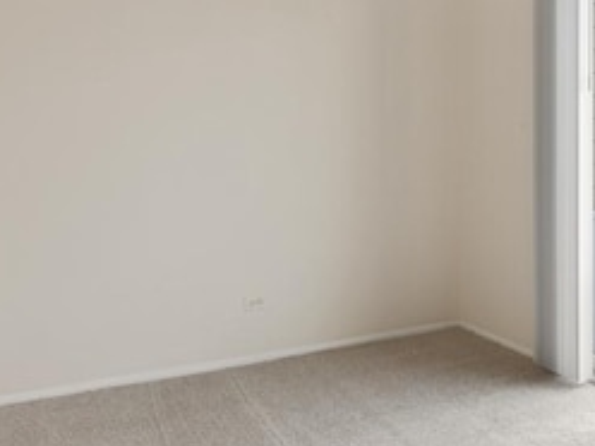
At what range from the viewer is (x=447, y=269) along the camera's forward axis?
4.34 m

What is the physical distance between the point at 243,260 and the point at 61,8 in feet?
4.90

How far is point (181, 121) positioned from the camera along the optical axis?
11.9ft

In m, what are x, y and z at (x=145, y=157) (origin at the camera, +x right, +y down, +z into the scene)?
(-0.71, -0.33, 3.59)

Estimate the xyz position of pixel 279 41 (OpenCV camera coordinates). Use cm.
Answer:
(-8, -97, 377)

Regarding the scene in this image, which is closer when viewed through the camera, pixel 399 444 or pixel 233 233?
pixel 399 444

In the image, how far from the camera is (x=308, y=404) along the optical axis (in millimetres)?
3300

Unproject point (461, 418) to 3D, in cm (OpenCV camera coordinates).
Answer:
(71, 82, 305)

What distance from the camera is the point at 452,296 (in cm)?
437

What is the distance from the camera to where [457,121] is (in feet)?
13.9

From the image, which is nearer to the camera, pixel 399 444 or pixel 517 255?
pixel 399 444

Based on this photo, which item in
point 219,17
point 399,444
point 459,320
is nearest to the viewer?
point 399,444

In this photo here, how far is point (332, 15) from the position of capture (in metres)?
3.87

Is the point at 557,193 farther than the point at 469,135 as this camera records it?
No

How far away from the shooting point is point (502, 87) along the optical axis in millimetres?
3833

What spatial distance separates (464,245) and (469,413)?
1.41 meters

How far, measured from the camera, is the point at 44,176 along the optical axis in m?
3.46

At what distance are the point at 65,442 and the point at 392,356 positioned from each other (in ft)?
5.28

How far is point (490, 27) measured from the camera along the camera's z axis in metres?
3.88

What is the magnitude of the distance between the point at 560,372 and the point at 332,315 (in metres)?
1.28

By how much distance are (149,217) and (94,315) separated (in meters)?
0.51

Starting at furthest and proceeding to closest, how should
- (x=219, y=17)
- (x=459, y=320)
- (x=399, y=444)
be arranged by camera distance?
(x=459, y=320), (x=219, y=17), (x=399, y=444)

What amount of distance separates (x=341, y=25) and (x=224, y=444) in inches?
87.8
